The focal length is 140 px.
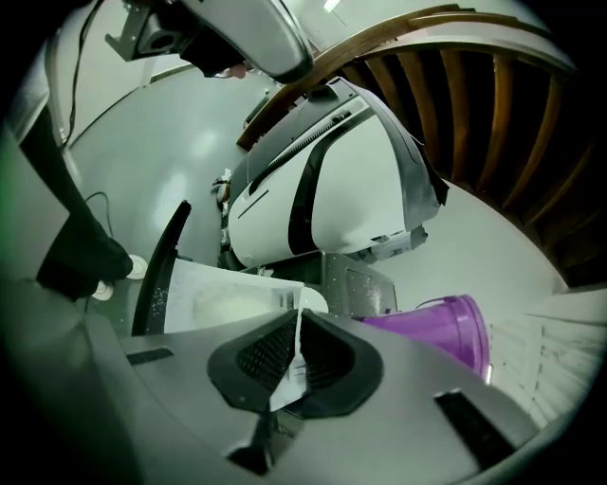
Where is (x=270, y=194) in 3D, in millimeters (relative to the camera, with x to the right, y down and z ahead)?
(-115, -155, 491)

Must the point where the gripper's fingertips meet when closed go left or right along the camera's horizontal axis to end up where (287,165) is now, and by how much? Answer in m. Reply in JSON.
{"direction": "left", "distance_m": 0.045}

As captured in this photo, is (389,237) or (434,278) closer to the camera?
(389,237)

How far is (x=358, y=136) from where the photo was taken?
0.320 m

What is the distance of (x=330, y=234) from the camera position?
1.419 ft

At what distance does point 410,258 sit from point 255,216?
1366 mm

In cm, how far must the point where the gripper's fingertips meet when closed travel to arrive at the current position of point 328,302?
6.2

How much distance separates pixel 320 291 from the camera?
6.21 inches

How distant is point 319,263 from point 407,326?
0.153m

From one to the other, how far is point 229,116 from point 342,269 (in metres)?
1.822

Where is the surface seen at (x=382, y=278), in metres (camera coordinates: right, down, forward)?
(0.234, 0.118, 0.383)

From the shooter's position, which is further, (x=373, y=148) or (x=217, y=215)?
(x=217, y=215)

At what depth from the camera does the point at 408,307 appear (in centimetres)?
111.5

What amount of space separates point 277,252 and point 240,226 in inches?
9.13

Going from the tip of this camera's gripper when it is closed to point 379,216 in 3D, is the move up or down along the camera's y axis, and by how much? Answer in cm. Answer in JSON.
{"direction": "up", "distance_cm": 11.1}

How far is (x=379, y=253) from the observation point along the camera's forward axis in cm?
101.2

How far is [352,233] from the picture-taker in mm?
413

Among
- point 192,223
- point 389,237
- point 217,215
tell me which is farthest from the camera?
point 217,215

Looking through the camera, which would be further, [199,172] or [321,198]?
[199,172]

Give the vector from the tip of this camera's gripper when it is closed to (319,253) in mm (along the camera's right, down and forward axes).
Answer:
(27, -34, 75)

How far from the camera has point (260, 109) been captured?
3.377 ft

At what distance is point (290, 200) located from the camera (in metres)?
0.439

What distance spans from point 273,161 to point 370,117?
351 mm

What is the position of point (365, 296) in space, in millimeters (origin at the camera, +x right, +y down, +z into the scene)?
(116, 109, 243)

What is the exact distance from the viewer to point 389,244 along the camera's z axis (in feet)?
3.051

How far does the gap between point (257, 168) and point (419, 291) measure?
1590mm

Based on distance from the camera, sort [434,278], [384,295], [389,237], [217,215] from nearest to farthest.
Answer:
[384,295], [389,237], [217,215], [434,278]
